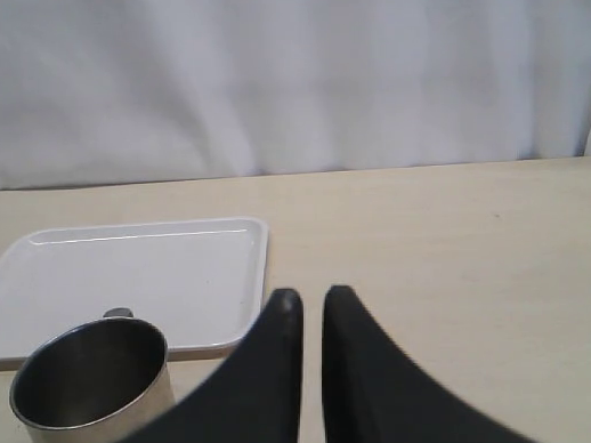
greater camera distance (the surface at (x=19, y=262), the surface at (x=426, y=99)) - the surface at (x=426, y=99)
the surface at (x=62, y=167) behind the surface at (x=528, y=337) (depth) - 29.7 cm
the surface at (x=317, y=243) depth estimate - 57.9 cm
